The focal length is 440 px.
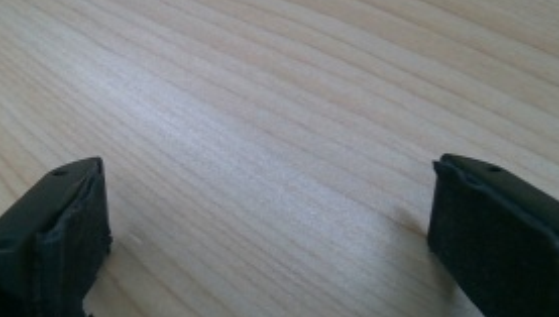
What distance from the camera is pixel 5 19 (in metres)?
0.13

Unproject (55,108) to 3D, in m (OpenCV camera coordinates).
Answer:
(-0.063, -0.014, 0.116)

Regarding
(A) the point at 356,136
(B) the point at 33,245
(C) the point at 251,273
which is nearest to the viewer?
(B) the point at 33,245

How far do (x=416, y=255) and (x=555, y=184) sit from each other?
44 millimetres

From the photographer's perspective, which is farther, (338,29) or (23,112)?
(338,29)

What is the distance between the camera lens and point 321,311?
0.10m

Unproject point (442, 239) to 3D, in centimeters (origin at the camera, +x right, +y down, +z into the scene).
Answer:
(3.3, 1.6, 9.4)

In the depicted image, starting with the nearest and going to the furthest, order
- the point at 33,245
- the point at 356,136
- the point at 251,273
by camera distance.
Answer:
the point at 33,245, the point at 251,273, the point at 356,136

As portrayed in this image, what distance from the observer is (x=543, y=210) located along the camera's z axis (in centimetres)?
6.9

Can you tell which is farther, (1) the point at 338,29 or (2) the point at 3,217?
(1) the point at 338,29

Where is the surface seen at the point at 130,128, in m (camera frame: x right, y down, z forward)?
(-0.041, -0.008, 0.116)

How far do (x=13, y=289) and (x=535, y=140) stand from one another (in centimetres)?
13.0

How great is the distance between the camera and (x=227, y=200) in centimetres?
10.9

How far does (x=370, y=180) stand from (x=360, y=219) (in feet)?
0.04

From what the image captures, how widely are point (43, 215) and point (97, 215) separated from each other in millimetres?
18

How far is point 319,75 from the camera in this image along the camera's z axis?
0.429 ft

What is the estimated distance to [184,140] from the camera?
4.56 inches

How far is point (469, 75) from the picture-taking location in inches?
5.38

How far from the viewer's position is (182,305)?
9.6cm

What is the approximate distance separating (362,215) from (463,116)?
4.4 cm

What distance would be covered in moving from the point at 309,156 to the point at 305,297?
0.04 meters

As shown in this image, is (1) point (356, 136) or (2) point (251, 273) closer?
(2) point (251, 273)

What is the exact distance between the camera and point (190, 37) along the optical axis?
13.3 centimetres
